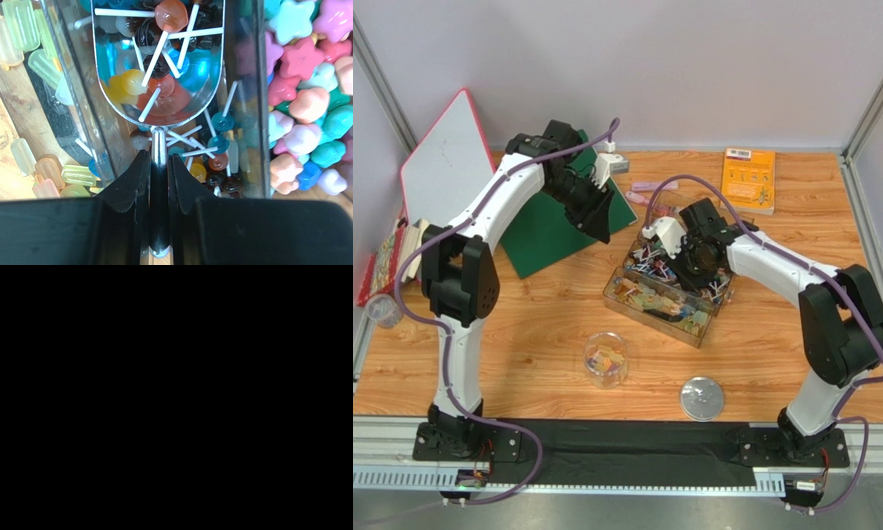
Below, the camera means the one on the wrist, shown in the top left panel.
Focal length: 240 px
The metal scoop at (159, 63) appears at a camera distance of 122 mm.
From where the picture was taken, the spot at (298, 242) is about 32 mm away.
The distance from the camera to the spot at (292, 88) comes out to 152 mm.
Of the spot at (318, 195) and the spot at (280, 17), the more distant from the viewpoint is the spot at (318, 195).
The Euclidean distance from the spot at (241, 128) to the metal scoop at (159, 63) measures 74 mm.
